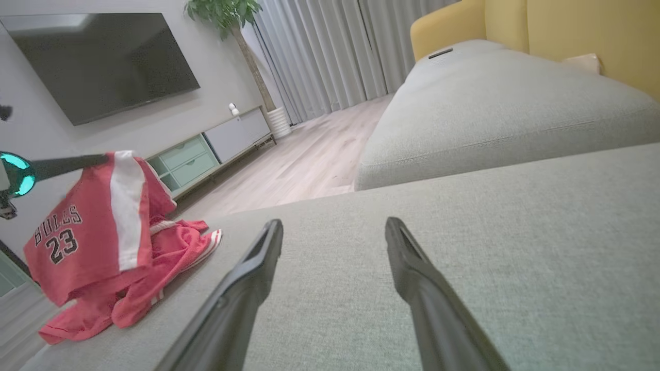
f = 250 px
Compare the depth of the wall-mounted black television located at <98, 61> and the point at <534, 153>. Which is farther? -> wall-mounted black television located at <98, 61>
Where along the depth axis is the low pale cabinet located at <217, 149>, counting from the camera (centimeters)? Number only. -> 239.4
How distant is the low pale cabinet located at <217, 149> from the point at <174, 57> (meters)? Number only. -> 0.992
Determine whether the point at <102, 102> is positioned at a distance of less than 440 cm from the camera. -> Yes.
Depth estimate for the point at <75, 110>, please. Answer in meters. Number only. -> 1.705
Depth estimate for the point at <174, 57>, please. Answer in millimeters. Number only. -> 2392
